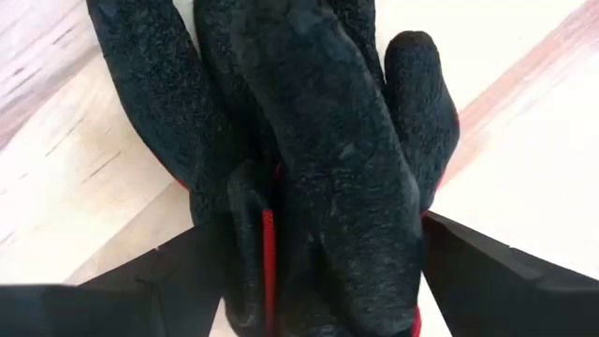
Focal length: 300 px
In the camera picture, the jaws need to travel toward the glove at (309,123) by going up.
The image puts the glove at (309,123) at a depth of 7 cm.
